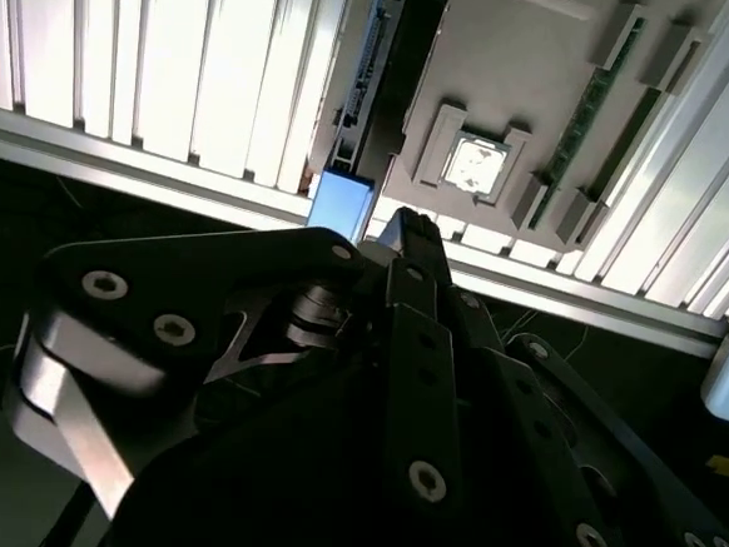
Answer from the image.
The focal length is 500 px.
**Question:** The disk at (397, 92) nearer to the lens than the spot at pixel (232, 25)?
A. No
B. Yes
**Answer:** B

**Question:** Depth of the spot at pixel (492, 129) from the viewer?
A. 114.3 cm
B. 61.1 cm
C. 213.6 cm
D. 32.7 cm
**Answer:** D

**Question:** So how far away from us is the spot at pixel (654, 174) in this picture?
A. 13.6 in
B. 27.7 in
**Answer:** A

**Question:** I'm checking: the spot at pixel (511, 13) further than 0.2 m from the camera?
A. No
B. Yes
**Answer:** B

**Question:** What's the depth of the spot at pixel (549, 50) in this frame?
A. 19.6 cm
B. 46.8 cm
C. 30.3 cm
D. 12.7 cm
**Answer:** C

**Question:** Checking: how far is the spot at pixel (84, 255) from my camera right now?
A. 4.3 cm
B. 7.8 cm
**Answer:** B

